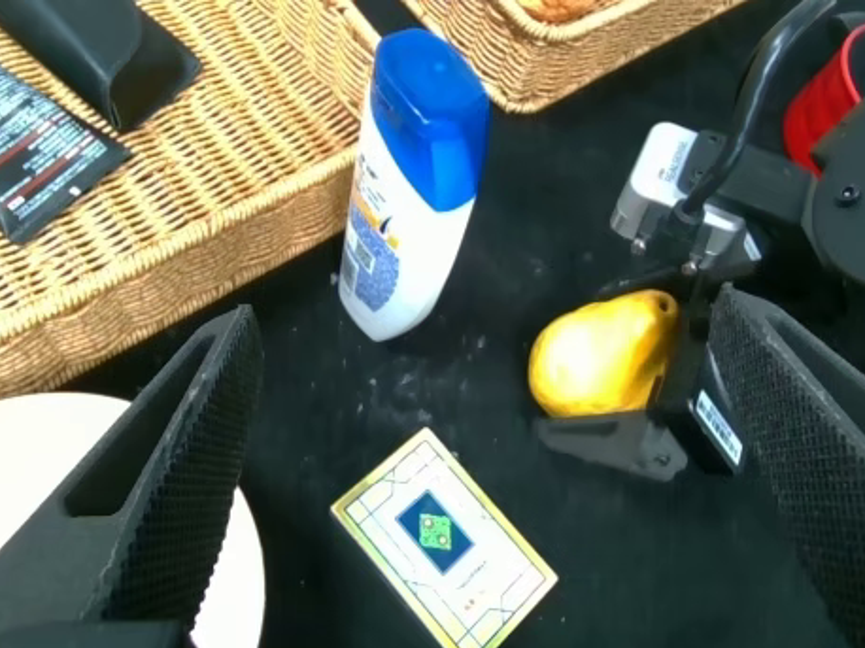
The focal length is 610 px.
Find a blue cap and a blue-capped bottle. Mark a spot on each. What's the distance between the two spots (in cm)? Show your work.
Blue cap: pixel (429, 93), depth ~ 19.6 cm
Blue-capped bottle: pixel (424, 129), depth ~ 19.7 cm
Gap in the image plane ~ 1.2 cm
Depth gap = 19.7 - 19.6 = 0.1 cm
Total distance = sqrt(gap in the image plane**2 + depth gap**2) = sqrt(1.2**2 + 0.1**2) = 1.2 cm
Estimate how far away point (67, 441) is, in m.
0.231
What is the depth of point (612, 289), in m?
0.317
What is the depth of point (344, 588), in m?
0.284
